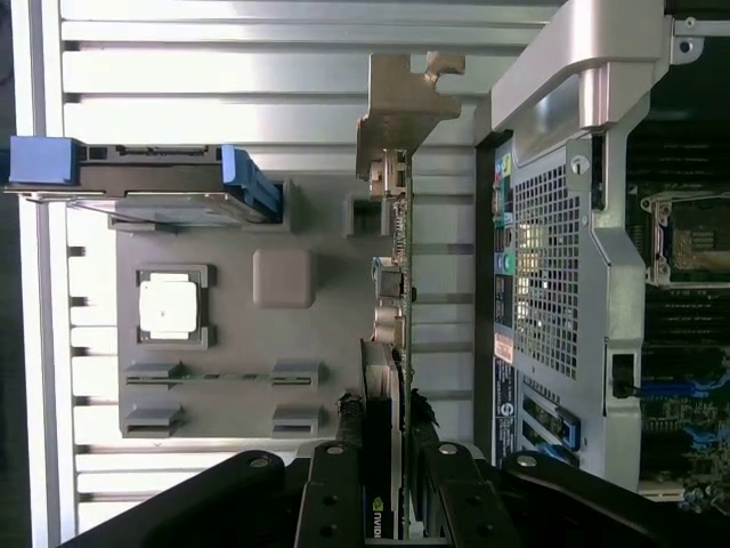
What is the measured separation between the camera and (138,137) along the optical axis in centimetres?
35.4

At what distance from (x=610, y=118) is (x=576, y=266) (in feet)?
0.233

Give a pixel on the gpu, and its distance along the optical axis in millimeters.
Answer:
(394,287), 150 millimeters

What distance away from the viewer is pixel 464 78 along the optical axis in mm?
356

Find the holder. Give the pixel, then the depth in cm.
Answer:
[298, 370], 33.6 cm

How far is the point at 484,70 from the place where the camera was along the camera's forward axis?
0.356 metres

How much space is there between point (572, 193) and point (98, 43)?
0.368m

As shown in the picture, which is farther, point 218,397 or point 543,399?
point 218,397

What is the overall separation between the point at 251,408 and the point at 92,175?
21.7 centimetres

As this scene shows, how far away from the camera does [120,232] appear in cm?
34.7

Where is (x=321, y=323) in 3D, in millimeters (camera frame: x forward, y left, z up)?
(357, 34, -35)

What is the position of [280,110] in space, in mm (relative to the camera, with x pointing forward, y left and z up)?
(355, 67, 134)

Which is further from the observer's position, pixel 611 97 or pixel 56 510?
pixel 56 510

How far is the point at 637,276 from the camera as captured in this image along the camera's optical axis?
7.70 inches

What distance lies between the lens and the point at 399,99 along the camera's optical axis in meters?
0.115

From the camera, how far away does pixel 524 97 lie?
25.3 cm

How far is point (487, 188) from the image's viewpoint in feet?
1.125

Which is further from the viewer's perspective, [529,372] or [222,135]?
[222,135]

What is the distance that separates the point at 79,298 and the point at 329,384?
212 mm
